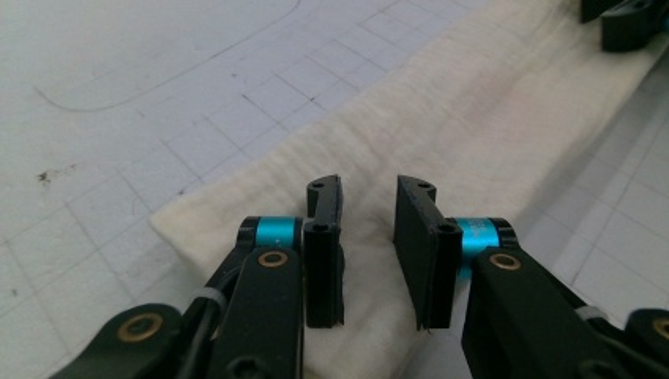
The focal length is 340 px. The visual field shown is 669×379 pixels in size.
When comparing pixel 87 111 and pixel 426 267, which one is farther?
pixel 87 111

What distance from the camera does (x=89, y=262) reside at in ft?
0.37

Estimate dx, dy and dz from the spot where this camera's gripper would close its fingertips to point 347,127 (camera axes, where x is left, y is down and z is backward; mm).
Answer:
(5, -29, -7)

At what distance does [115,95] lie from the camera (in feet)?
0.50

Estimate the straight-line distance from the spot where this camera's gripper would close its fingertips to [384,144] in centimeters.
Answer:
2.4

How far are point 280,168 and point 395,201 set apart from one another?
0.04 meters

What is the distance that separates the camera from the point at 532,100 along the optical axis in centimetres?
14.6

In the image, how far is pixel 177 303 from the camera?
9.3 centimetres

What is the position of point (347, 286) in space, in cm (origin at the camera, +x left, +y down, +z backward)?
(-0.3, 2.6, -9.1)

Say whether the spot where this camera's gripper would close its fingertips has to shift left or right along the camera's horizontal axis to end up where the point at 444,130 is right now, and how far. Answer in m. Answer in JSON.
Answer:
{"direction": "right", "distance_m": 0.031}

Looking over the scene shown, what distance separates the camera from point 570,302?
2.40 inches

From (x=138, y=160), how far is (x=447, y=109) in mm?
123

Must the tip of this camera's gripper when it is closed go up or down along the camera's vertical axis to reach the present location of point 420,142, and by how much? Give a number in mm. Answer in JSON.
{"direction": "up", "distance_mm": 24}

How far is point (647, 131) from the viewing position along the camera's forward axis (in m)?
0.15

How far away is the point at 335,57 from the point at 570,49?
0.12 m

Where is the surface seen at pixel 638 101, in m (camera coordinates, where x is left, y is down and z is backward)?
(-0.143, -0.041, -0.160)

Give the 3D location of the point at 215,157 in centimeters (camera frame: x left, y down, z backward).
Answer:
(4.8, -1.3, -13.7)

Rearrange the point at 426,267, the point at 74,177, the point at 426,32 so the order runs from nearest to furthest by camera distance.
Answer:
the point at 426,267, the point at 74,177, the point at 426,32

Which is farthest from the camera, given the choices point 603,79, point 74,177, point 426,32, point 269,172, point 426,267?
point 426,32

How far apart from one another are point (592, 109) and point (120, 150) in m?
0.19

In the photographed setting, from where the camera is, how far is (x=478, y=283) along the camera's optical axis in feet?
0.22

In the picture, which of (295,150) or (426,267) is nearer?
(426,267)

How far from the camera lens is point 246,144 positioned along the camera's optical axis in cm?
14.0

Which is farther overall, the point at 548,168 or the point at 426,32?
the point at 426,32

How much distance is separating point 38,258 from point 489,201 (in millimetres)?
147

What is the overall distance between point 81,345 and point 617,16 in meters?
0.24

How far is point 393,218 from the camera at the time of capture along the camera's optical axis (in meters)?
0.10
